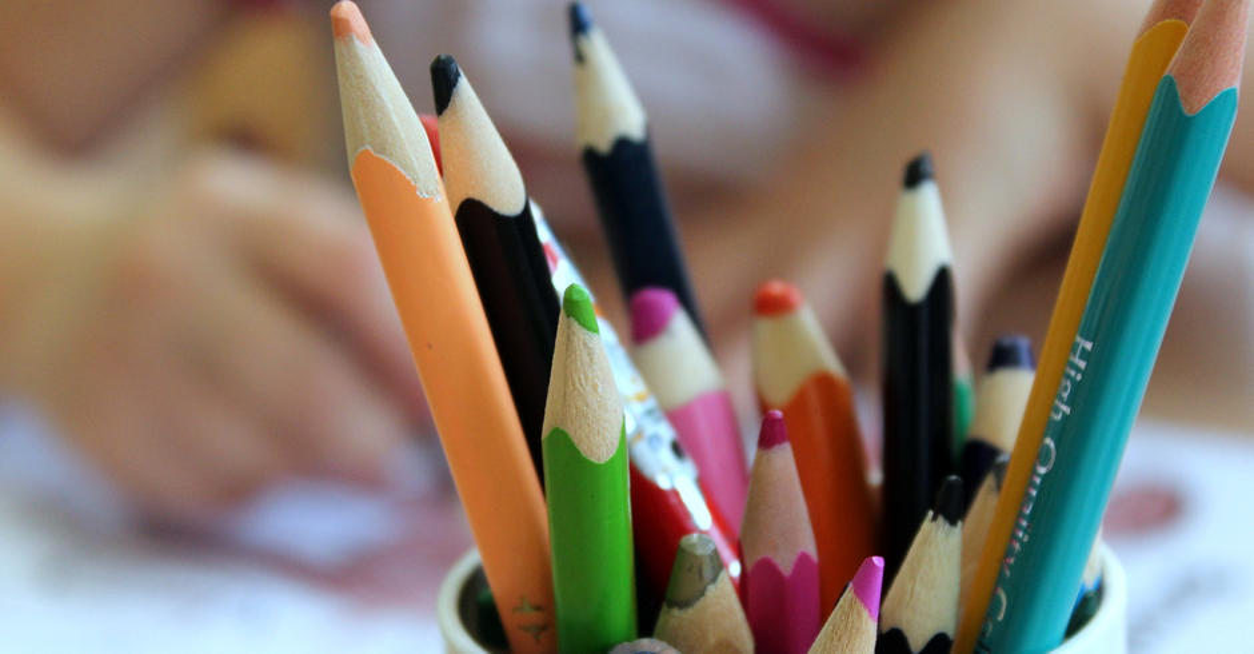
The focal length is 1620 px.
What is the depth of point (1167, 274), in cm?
14.4
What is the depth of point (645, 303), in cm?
18.4
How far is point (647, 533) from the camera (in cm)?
16.8
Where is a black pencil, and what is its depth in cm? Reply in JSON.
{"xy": [499, 247], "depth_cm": 15.7}
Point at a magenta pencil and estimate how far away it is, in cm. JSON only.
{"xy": [690, 394], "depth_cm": 18.5}
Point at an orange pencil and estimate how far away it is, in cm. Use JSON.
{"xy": [817, 430], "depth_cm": 18.1}
